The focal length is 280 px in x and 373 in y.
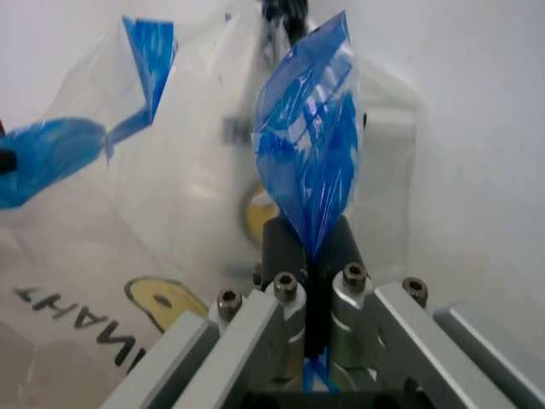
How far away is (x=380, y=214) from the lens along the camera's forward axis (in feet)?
1.177

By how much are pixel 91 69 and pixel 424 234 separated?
0.595 metres

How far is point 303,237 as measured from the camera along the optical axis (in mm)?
108

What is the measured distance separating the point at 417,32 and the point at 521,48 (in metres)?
0.097

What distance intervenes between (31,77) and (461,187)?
808 mm

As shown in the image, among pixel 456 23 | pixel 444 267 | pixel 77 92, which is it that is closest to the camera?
pixel 456 23

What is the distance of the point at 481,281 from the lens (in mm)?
351

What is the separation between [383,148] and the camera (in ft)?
1.083

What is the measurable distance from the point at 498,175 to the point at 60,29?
71.5cm

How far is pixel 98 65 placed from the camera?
19.52 inches

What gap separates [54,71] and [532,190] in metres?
0.792

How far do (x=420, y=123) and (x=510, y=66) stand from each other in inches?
3.52

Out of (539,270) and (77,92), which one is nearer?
(539,270)

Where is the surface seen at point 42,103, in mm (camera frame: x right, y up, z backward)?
(-497, 170, -596)

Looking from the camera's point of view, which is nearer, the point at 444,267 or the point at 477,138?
the point at 477,138

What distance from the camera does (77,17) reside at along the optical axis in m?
0.482

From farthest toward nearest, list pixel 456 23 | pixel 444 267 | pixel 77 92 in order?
pixel 77 92, pixel 444 267, pixel 456 23

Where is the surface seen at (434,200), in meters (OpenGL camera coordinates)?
(0.208, 0.006, -0.344)

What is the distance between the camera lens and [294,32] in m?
0.324

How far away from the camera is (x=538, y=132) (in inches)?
11.24

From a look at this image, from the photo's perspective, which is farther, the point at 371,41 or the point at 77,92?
the point at 77,92

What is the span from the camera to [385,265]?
0.378 metres

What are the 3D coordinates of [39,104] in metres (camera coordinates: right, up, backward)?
(-0.508, 0.170, -0.602)
